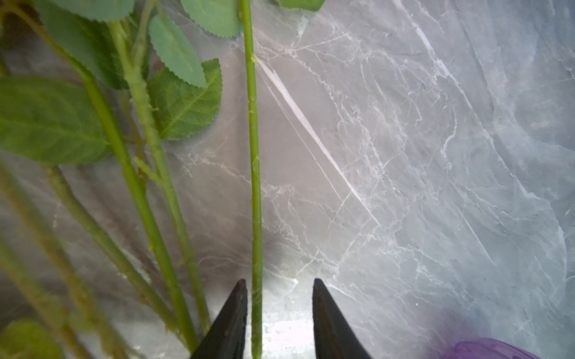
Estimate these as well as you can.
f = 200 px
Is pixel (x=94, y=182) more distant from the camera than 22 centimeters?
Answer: No
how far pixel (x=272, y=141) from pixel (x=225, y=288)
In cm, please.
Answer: 8.3 centimeters
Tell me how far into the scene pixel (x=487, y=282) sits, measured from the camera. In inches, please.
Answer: 6.8 inches
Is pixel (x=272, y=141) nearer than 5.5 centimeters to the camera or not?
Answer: No
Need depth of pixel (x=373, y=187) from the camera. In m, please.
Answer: 0.143 meters
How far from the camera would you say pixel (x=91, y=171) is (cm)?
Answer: 9.7 centimeters
